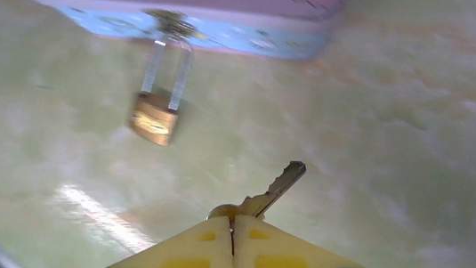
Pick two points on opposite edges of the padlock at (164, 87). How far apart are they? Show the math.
Real size ≈ 3.0 cm
Opposite edges: (143, 81), (182, 93)
Apparent size = √((182 − 143)² + (93 − 81)²) = 41 px
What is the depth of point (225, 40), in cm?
21.4
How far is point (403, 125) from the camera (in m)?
0.213
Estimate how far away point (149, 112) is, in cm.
22.0
